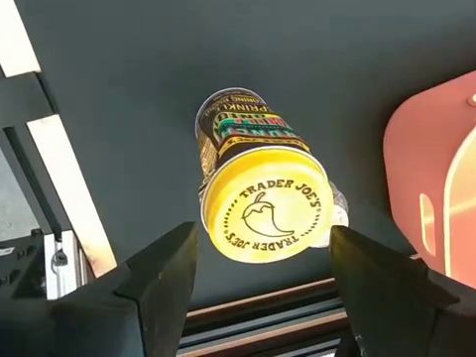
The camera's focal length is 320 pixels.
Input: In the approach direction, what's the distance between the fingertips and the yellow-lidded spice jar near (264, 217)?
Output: approx. 1 cm
